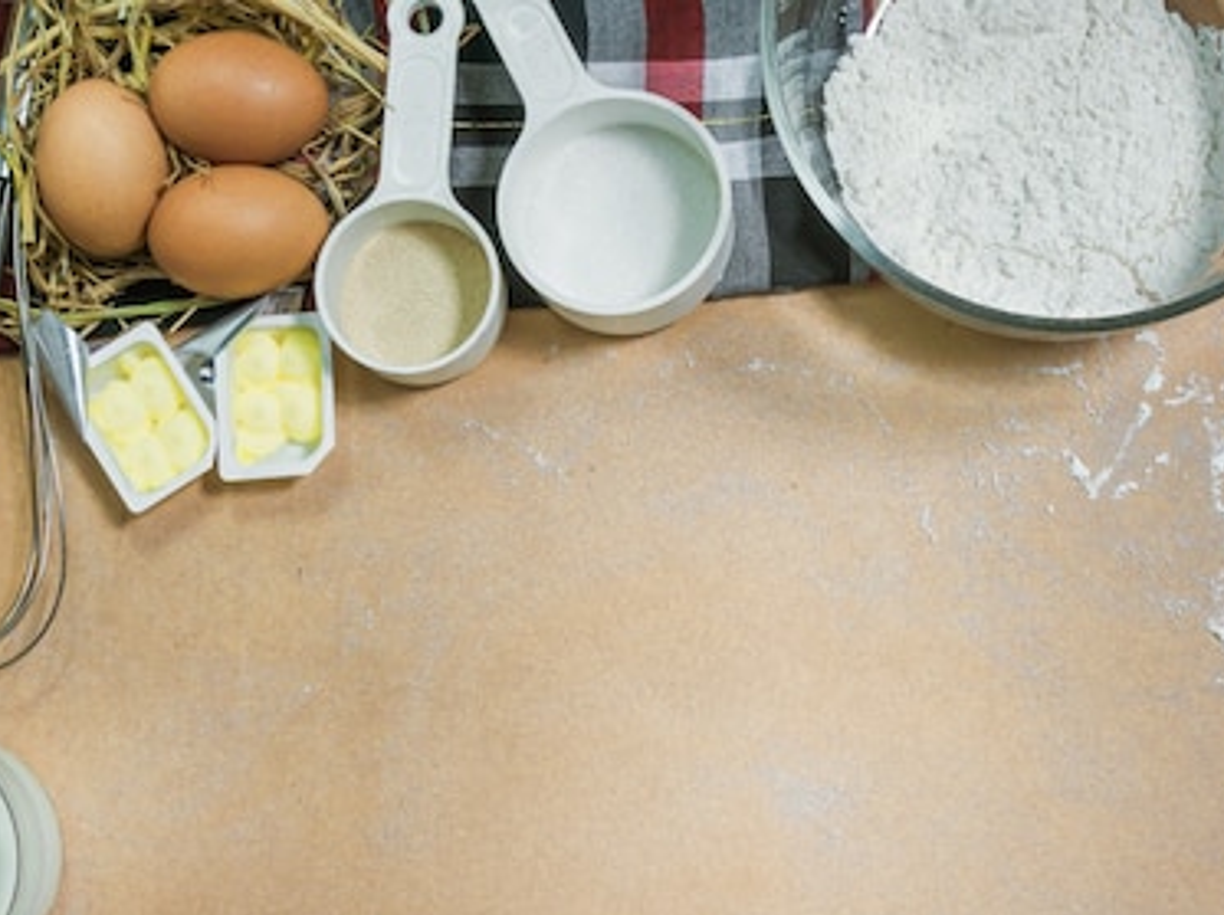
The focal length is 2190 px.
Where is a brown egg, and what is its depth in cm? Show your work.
Position in the image: (237, 96)
Opposite edges: (149, 86), (326, 109)
Span in pixels = √((326 - 149)² + (109 - 86)²) = 178 px
Physical span ≈ 5.6 cm
Depth = focal length × physical span / span in pixels = 2190 × 5.6 / 178 = 68.9 cm
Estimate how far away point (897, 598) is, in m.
0.714
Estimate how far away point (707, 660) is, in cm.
71.4
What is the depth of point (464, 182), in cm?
72.5
